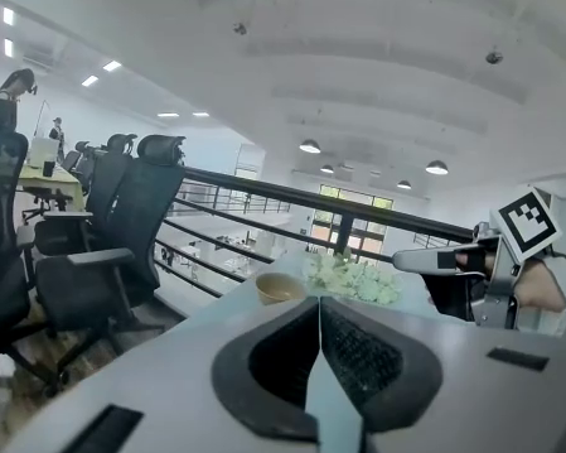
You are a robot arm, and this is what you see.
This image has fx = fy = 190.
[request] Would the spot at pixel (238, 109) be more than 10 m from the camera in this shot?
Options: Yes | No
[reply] No
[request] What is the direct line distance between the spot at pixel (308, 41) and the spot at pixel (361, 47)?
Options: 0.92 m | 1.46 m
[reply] 0.92 m
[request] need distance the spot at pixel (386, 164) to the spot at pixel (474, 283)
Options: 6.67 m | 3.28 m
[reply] 6.67 m
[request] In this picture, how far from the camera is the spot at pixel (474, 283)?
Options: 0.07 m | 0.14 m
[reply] 0.14 m
